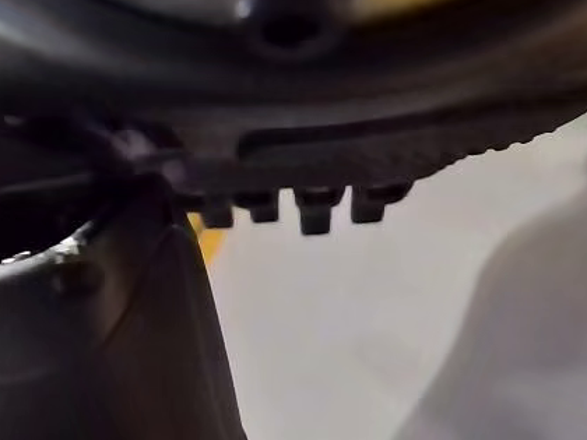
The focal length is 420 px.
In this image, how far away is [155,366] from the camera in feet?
0.22

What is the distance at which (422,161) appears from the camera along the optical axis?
73 millimetres

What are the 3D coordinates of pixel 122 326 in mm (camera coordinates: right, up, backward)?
(-26, -16, -60)

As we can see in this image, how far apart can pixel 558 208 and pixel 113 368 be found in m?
0.17

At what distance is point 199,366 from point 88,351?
0.02m

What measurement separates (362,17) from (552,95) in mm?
33

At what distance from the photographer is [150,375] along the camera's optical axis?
6.5 centimetres

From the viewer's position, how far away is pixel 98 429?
0.193 feet

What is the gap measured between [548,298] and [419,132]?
0.423 feet

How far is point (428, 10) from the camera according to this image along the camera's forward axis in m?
0.06

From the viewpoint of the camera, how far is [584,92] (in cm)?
6.9

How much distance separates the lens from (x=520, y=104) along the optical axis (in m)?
0.07

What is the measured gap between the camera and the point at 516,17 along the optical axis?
56 mm

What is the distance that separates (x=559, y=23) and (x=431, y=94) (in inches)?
0.63

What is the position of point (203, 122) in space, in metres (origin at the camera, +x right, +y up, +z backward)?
(-0.013, 0.014, -0.061)

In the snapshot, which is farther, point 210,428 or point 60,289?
point 210,428

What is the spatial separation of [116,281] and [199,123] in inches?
1.02

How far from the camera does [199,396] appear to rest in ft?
0.25

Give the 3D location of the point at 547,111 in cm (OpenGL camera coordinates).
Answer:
(3.8, 1.6, -6.9)

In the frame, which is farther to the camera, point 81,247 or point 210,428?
point 210,428
